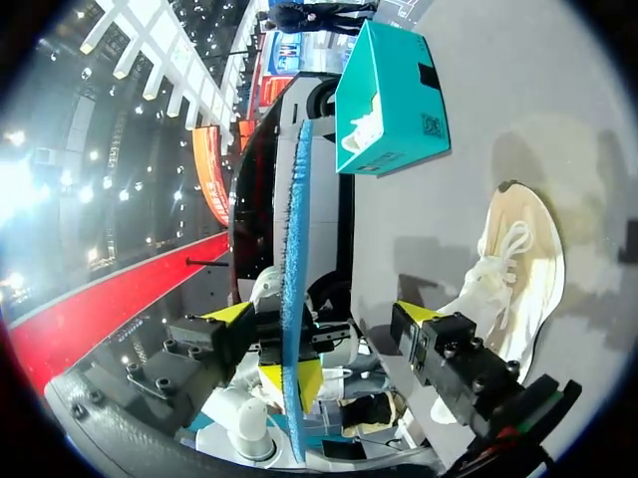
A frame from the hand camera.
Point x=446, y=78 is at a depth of 272 mm.
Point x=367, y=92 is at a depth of 582 mm.
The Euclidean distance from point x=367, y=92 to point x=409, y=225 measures 459 mm.
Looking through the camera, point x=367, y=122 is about 426 mm away.
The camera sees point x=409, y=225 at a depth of 481 mm.
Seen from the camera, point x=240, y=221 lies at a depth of 2532 mm.
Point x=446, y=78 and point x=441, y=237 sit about 314 mm from each other.
